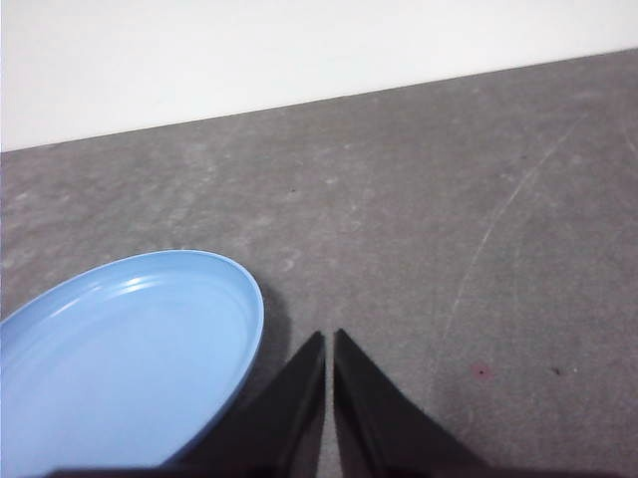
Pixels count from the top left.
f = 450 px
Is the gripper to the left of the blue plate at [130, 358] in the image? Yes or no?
No

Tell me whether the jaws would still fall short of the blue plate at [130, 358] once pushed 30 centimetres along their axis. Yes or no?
No

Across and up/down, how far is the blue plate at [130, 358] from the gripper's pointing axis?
12.9 centimetres to the left / 10.8 centimetres down

